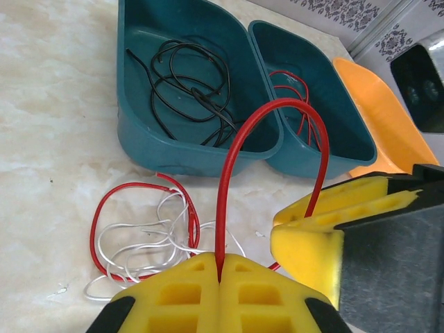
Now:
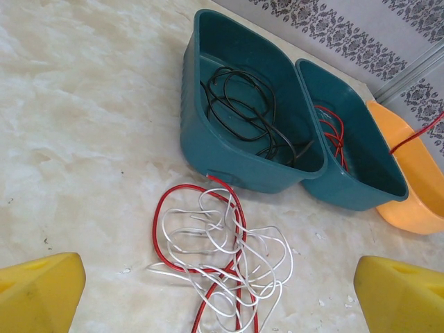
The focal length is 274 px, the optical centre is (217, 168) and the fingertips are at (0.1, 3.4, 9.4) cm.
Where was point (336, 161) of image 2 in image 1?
[293, 134]
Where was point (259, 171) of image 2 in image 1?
[207, 161]
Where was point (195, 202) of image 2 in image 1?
[140, 201]
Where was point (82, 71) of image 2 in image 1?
out of view
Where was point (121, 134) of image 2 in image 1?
[48, 137]
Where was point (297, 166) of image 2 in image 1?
[248, 148]
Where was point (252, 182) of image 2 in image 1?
[206, 169]
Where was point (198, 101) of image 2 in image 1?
[122, 97]
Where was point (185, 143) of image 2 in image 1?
[122, 140]
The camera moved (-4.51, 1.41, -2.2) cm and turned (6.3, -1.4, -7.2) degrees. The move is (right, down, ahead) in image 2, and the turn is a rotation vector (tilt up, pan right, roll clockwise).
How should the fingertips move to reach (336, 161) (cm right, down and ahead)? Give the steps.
Same point in image 1: (293, 134)
Lens distortion: small
Without the rotation = (293, 134) rotated by (-6.3, 1.4, 7.2) degrees = (302, 174)
Disparity in x = 302 - 336 = -34 px
Pixels from centre = 302 - 217 = 85 px
Depth = (focal length * move right - pixels from centre * move ahead) / disparity = (274 * (-4.51) - 85 * (-2.2)) / (-34) = (-1235.74 - (-187)) / (-34) = -1048.74 / (-34) = 30.8 cm
Right of the camera = (x - centre x) * depth / focal length = (336 - 217) * 30.8 / 274 = 13.4 cm
Down from the camera = (y - centre y) * depth / focal length = (161 - 168) * 30.8 / 274 = -0.8 cm
Offset = (right, down, depth) - fingertips = (13.4, -0.8, 30.8) - (0.1, 3.4, 9.4) = (13.3, -4.2, 21.4) cm
Would the fingertips close on that exact spot? no
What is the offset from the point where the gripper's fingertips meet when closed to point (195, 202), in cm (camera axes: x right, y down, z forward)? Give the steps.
Same point in image 1: (140, 201)
Lens distortion: small
Without the rotation = (140, 201) rotated by (-6.3, 1.4, 7.2) degrees = (140, 222)
Disparity in x = 140 - 195 = -55 px
Pixels from centre = 140 - 217 = -77 px
Depth = (focal length * move right - pixels from centre * move ahead) / disparity = (274 * (-4.51) - (-77) * (-2.2)) / (-55) = (-1235.74 - 169.4) / (-55) = -1405.14 / (-55) = 25.5 cm
Right of the camera = (x - centre x) * depth / focal length = (195 - 217) * 25.5 / 274 = -2.0 cm
Down from the camera = (y - centre y) * depth / focal length = (202 - 168) * 25.5 / 274 = 3.2 cm
Offset = (right, down, depth) - fingertips = (-2.0, 3.2, 25.5) - (0.1, 3.4, 9.4) = (-2.1, -0.2, 16.1) cm
Would the fingertips close on that exact spot? no
